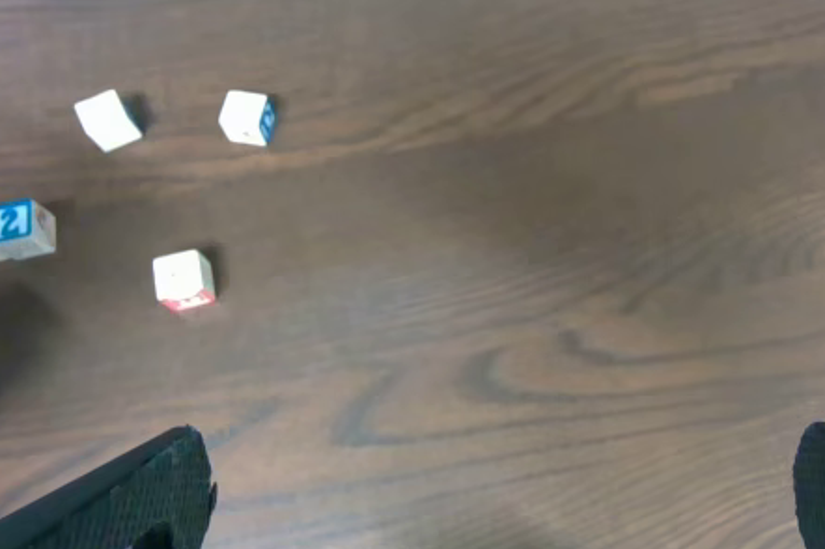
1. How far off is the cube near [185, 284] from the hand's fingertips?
Around 15.1 inches
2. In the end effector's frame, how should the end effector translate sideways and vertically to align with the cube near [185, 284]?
8.4 inches to the left and 4.8 inches down
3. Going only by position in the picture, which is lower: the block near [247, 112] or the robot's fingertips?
The robot's fingertips
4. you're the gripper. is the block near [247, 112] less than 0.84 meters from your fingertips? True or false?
True
